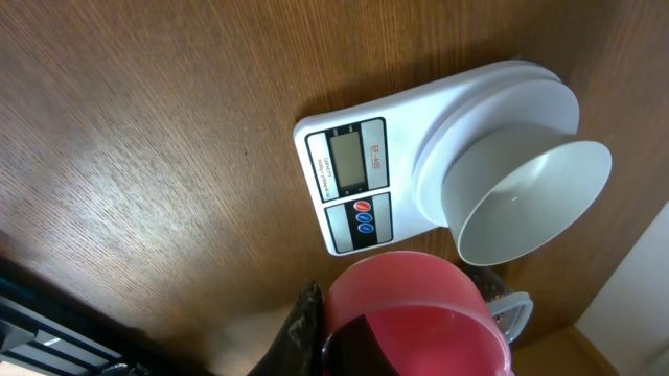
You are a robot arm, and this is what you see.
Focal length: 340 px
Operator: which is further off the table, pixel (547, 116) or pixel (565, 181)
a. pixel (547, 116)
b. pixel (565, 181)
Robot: b
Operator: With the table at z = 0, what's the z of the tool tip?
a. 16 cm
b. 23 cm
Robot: a
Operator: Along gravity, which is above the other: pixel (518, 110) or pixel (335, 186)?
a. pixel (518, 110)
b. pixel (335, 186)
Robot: a
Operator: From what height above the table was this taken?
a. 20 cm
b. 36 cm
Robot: a
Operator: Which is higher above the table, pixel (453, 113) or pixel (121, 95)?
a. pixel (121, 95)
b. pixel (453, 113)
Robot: b
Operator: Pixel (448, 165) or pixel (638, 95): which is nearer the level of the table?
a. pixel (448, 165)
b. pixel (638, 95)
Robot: b
